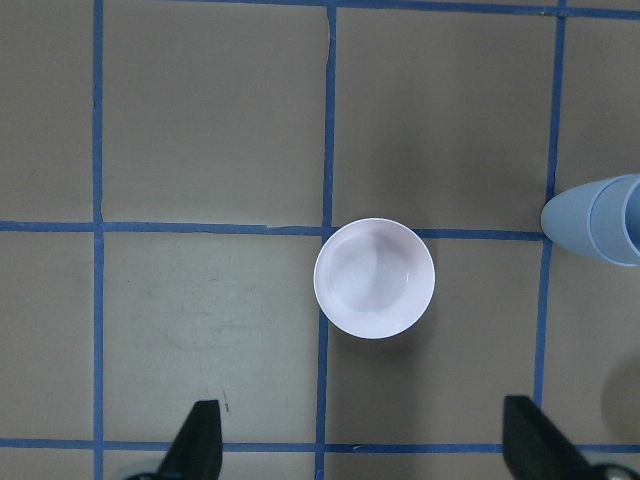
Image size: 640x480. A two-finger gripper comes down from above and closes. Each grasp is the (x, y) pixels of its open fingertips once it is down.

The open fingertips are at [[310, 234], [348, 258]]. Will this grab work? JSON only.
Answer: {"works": true}

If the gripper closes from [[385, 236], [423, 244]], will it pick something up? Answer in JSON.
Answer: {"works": false, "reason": "slips"}

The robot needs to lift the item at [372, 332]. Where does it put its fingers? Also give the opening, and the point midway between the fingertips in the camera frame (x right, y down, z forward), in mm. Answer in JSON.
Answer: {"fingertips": [[390, 254], [418, 226]], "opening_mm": 41, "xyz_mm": [87, -1, 491]}

